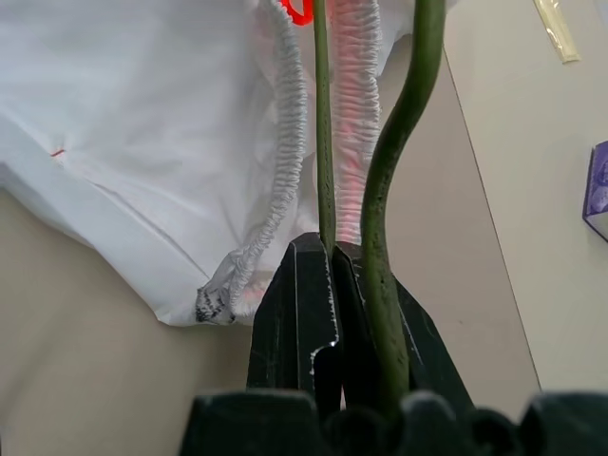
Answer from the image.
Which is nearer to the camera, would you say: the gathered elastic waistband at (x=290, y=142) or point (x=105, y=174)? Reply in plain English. Between point (x=105, y=174) and the gathered elastic waistband at (x=290, y=142), the nearer to the camera turns out to be the gathered elastic waistband at (x=290, y=142).
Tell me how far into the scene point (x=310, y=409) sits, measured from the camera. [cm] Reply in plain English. Point (x=310, y=409) lies at roughly 4.6 cm from the camera.
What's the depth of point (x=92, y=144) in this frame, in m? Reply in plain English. The camera is separated from point (x=92, y=144) by 0.176 m.
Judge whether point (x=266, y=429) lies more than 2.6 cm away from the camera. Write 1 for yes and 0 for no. 1
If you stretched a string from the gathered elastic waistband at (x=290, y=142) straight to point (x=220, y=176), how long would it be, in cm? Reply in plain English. From the gathered elastic waistband at (x=290, y=142) to point (x=220, y=176) it is 8.2 cm.
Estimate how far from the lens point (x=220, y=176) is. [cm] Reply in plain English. From the viewpoint of this photo, point (x=220, y=176) is 19.0 cm away.
